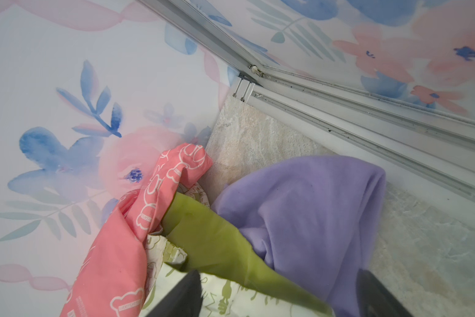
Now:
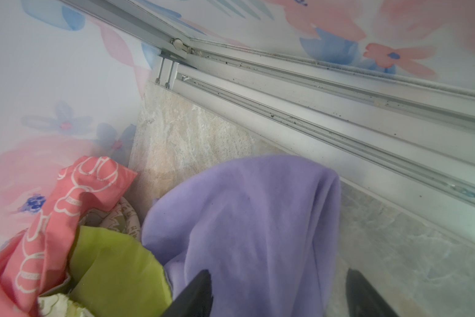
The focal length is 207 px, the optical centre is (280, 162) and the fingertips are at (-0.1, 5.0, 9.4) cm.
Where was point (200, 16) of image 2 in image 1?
[284, 53]
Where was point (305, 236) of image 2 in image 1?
[357, 210]
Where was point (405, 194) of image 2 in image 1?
[436, 196]
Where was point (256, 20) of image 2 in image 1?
[331, 61]
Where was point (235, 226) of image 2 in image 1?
[301, 202]
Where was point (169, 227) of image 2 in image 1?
[238, 204]
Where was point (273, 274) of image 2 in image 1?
[331, 233]
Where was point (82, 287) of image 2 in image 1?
[173, 235]
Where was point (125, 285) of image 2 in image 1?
[205, 239]
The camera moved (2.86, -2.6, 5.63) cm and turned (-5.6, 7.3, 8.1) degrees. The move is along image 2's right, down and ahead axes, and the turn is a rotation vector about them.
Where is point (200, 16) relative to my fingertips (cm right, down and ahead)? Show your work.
Match in image 1: (284, 53)
Lens distortion: small
With the camera's turn undone = (284, 53) rotated by (5.6, -7.3, -8.1) degrees = (239, 27)
Shift in x = 239 - 200 = 39 px
Pixels from centre = 239 - 280 = -41 px
Depth = (focal length * move right - pixels from centre * move ahead) / shift = (207 * 2.86 - (-41) * 5.63) / 39 = (592.02 - (-230.83)) / 39 = 822.85 / 39 = 21.1 cm
Right of the camera ≈ -8.1 cm
Down from the camera ≈ -14.0 cm
From the fingertips = (right, down, depth) - fingertips = (-8.1, -14.0, 21.1) - (-0.1, 5.0, 9.4) = (-8.0, -19.0, 11.7) cm
Between the fingers? no
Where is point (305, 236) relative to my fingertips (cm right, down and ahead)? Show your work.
Match in image 1: (357, 210)
Lens distortion: small
With the camera's turn undone = (357, 210) rotated by (5.6, -7.3, -8.1) degrees = (332, 179)
Shift in y = 179 - 236 = -57 px
Pixels from centre = 179 - 162 = 17 px
Depth = (focal length * move down - pixels from centre * move ahead) / shift = (207 * (-2.6) - 17 * 5.63) / (-57) = (-538.2 - 95.71) / (-57) = -633.91 / (-57) = 11.1 cm
Right of the camera ≈ 1.4 cm
Down from the camera ≈ 3.7 cm
From the fingertips = (right, down, depth) - fingertips = (1.4, 3.7, 11.1) - (-0.1, 5.0, 9.4) = (1.5, -1.3, 1.7) cm
Between the fingers? no
